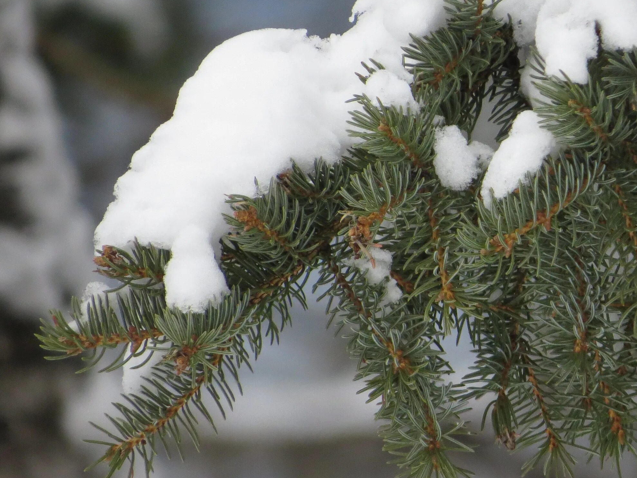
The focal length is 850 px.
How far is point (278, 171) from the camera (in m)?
0.377
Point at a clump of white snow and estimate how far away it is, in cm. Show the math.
Location: (517, 156)
Opposite edges: (485, 202), (539, 122)
Size in the image = sqrt((539 - 485)^2 + (202 - 122)^2) = 97 px
Real size: about 4.0 cm
Depth = focal length * real size / size in the image = 850 * 4.0 / 97 = 35.1 cm
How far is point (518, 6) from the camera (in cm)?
37.7
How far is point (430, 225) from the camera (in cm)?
37.5
